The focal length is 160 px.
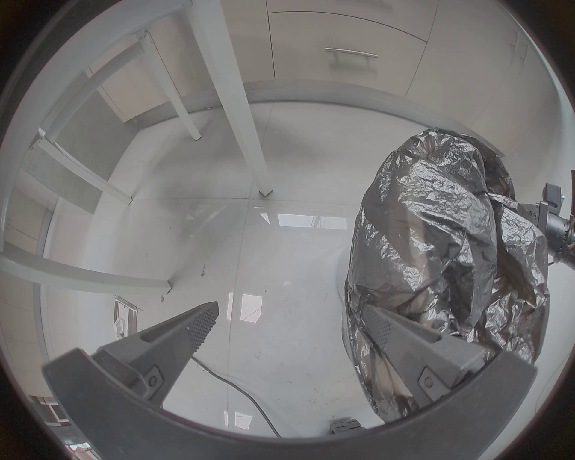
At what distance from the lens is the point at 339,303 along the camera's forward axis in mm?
278

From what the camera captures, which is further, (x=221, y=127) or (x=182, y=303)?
(x=221, y=127)

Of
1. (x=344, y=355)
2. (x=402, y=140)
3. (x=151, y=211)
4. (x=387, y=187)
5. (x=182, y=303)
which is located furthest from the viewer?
(x=402, y=140)

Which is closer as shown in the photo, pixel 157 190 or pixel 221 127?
pixel 157 190

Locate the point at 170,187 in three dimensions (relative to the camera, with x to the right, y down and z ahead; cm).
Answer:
(-35.3, -12.9, 39.1)

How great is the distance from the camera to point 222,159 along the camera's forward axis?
409 mm

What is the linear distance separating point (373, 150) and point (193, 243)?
55.7cm

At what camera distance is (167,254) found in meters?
0.324

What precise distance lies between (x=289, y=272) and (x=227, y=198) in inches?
9.06

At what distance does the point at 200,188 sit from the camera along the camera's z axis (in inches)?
14.97

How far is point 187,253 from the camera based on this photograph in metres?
0.323

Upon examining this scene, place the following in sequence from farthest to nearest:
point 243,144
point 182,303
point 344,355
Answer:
point 182,303 → point 344,355 → point 243,144

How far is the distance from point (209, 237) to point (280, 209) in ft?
0.580

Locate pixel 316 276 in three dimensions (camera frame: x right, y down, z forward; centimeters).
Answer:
(5.9, 9.2, 29.6)

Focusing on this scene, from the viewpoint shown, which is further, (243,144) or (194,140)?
(194,140)

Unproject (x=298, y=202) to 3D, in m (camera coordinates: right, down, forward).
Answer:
(0.026, -0.063, 0.350)

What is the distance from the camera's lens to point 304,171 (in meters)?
0.378

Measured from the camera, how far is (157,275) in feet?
1.009

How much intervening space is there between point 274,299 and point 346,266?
6.24 inches

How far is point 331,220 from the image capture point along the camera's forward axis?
333 mm

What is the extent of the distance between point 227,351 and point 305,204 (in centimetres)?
35.7

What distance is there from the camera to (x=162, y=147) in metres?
0.465

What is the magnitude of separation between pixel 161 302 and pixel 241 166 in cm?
40.3
